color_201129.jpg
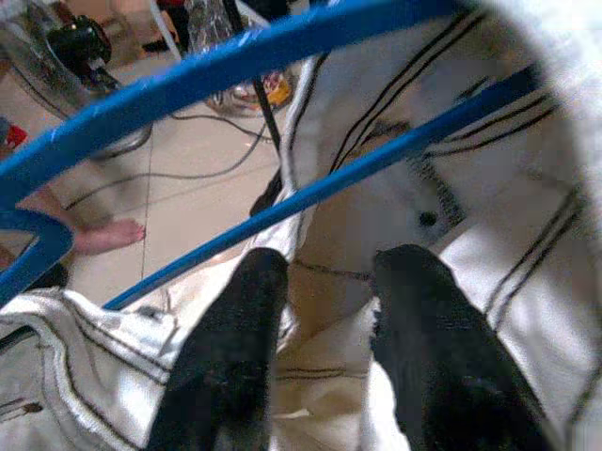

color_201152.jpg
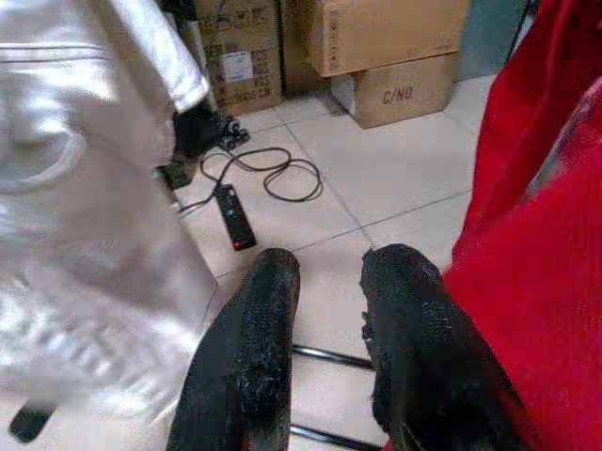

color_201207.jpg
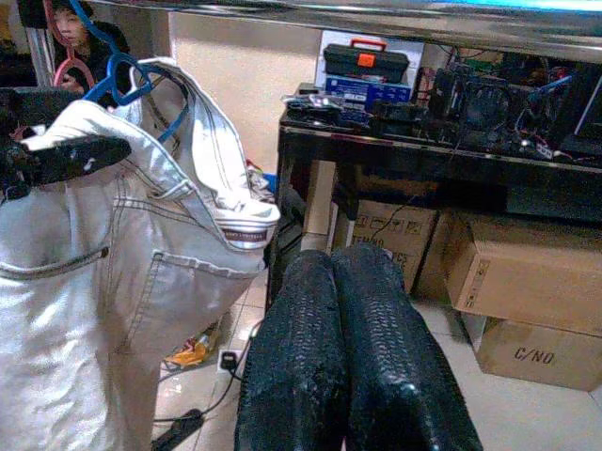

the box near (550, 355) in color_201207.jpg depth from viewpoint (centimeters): 107.8
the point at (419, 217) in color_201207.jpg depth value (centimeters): 123.5
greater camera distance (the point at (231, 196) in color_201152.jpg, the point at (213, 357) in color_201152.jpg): point at (231, 196) in color_201152.jpg
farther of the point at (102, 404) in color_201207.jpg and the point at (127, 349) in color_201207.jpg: point at (127, 349) in color_201207.jpg
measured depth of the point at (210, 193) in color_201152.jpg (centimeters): 110.0
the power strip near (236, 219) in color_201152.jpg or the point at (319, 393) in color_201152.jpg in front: point at (319, 393) in color_201152.jpg
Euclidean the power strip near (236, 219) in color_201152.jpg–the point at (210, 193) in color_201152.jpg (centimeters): 15.4
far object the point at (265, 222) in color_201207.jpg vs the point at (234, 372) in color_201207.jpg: point at (234, 372) in color_201207.jpg
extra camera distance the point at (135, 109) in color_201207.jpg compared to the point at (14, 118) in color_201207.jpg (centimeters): 11.9
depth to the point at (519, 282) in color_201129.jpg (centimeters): 10.7
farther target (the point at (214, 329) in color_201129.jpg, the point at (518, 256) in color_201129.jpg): point at (518, 256) in color_201129.jpg
